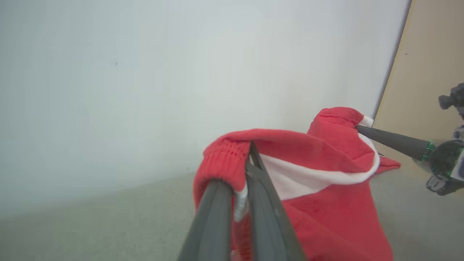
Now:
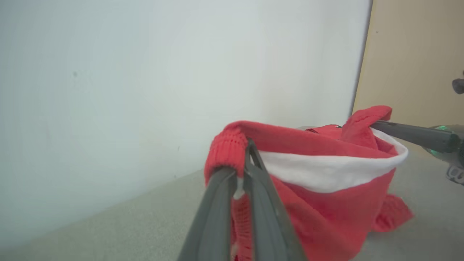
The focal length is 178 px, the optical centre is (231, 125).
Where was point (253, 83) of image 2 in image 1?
[277, 100]
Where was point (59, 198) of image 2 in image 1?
[86, 195]
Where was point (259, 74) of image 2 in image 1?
[283, 92]
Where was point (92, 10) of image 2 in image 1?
[137, 25]
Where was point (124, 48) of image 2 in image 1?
[162, 61]
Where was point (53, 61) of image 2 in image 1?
[99, 69]
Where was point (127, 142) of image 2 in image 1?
[154, 148]
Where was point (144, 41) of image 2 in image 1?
[180, 55]
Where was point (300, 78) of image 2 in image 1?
[323, 98]
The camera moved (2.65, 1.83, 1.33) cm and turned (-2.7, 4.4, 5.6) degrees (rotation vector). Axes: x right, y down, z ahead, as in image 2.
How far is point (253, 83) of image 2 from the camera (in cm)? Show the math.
Same point in image 1: (277, 100)
Lens distortion: small
With the camera's turn undone = (277, 100) rotated by (2.7, -4.4, -5.6) degrees = (260, 88)
Shift in x = 260 − 253 = 7 px, too small to triangulate
Estimated depth ≈ 66.6 cm
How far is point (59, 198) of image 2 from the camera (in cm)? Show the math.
Same point in image 1: (86, 195)
Lens distortion: too large to triangulate
Estimated depth ≈ 39.4 cm
